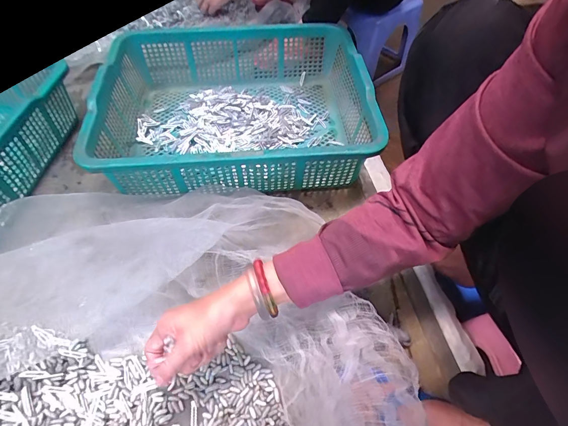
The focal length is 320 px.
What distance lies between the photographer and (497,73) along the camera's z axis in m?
0.257

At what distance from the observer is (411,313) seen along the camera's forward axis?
0.475 metres

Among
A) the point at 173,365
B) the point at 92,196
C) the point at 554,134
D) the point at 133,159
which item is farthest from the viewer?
the point at 92,196

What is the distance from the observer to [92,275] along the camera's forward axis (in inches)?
17.13

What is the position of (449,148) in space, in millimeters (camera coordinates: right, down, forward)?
(146, -57, 286)

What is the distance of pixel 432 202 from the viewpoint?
312 mm

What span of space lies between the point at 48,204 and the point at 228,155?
29.9 centimetres

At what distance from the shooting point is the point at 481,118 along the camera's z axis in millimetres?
258

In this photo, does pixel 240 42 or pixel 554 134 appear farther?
pixel 240 42

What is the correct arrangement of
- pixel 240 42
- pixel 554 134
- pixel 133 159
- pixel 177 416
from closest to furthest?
pixel 554 134 → pixel 177 416 → pixel 133 159 → pixel 240 42

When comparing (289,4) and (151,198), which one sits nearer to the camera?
(151,198)

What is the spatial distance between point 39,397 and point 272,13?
3.148 feet

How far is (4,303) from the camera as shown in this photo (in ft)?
1.448

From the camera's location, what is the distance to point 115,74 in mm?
614

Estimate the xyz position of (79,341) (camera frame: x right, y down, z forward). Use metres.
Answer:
(-0.270, 0.169, 0.428)

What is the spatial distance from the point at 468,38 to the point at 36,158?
25.93 inches

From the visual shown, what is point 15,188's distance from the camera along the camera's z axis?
533 mm

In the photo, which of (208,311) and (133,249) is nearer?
(208,311)

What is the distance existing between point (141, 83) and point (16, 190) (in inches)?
12.15

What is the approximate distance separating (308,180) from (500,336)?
0.378 meters

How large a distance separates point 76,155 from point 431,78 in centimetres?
45.9

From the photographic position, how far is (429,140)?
1.023 ft

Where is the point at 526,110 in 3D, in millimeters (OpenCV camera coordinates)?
(174, -73, 232)
